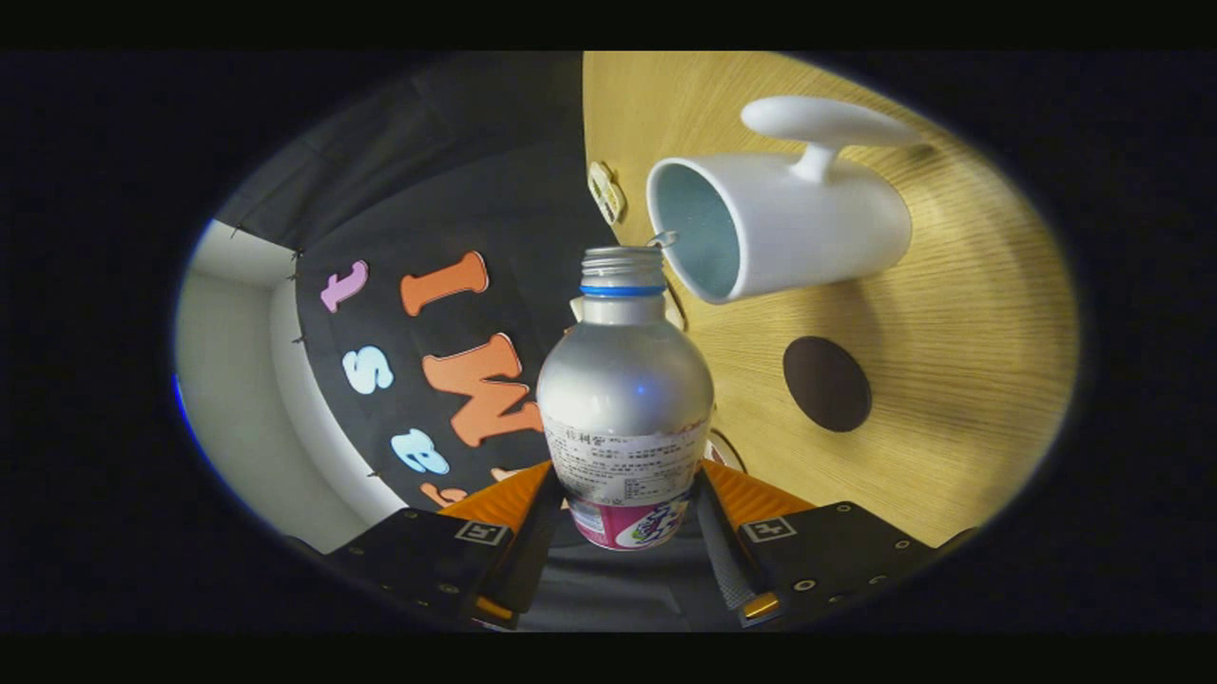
Input: Width of the bottle please.
Output: ~5.9 centimetres
Input: Find the distance between the white cup and the camera.
Output: ~7.2 centimetres
